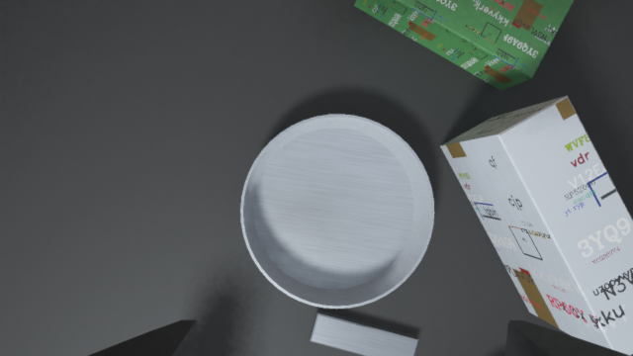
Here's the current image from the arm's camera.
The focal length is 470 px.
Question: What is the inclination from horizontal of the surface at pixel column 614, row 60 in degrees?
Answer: 0 degrees.

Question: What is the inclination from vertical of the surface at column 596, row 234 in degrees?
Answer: 90 degrees.

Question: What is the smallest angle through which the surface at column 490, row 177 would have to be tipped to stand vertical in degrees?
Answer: 0 degrees.

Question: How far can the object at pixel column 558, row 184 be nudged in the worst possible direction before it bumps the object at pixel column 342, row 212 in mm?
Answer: 22 millimeters.

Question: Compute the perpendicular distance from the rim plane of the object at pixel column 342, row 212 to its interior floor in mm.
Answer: 23 millimeters.

